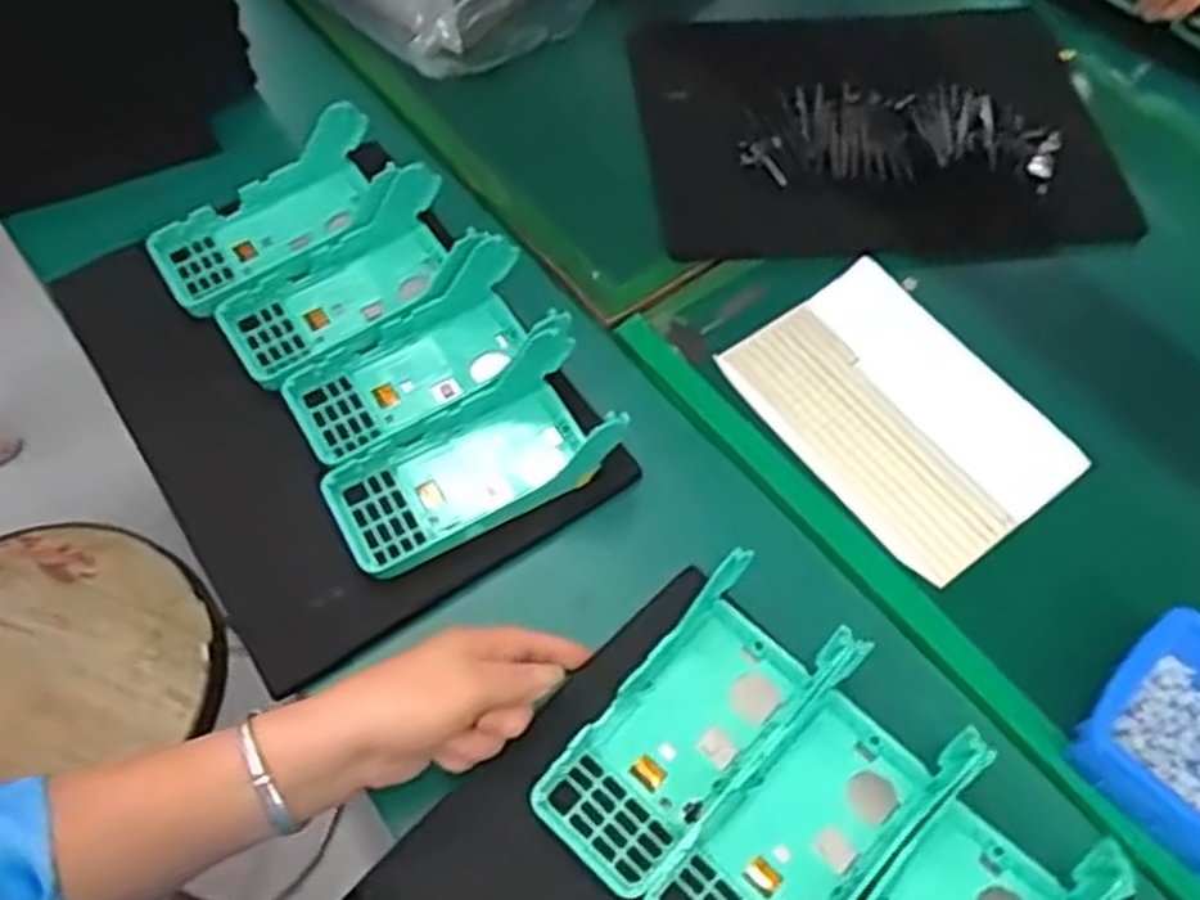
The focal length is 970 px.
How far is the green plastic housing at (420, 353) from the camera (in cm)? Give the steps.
Opposite edges: (297, 424), (518, 255)
Physical size ≈ 17.4 cm
Size in the image = √((518 − 297)² + (424 − 255)²) = 278 px
Depth = focal length × physical size ÷ size in the image = 970 × 17.4 ÷ 278 = 60.7 cm
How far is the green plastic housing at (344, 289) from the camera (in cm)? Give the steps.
Opposite edges: (229, 344), (441, 182)
Physical size ≈ 17.5 cm
Size in the image = √((441 − 229)² + (344 − 182)²) = 267 px
Depth = focal length × physical size ÷ size in the image = 970 × 17.5 ÷ 267 = 63.6 cm
